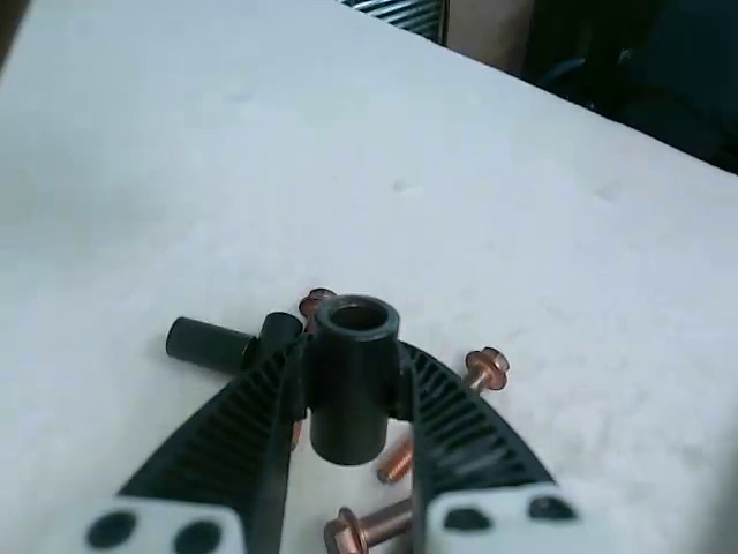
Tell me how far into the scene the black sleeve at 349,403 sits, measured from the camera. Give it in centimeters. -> 12.4 centimetres.
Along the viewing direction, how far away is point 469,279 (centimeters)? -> 28.3 centimetres.
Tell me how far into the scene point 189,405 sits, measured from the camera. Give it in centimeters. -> 22.1 centimetres.
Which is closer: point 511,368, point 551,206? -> Point 511,368.
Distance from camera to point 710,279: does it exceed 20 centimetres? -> Yes.
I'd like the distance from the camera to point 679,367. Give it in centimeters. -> 25.8 centimetres.
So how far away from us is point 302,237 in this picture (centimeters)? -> 29.5 centimetres.
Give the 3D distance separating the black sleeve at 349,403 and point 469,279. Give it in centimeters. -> 17.2 centimetres.
